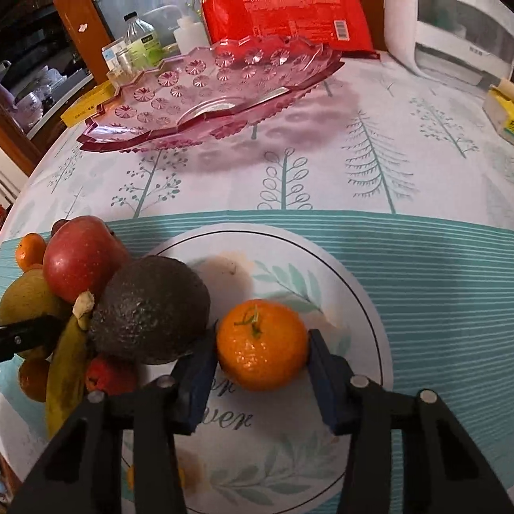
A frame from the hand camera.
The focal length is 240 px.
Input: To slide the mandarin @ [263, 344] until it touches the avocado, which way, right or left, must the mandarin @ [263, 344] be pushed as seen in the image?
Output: left
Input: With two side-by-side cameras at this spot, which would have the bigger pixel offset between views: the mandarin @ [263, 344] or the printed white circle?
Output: the mandarin
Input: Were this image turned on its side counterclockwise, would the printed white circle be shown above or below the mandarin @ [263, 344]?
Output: above
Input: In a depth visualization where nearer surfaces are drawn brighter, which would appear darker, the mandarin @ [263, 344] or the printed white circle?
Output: the printed white circle
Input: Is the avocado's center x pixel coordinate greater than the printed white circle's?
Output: no
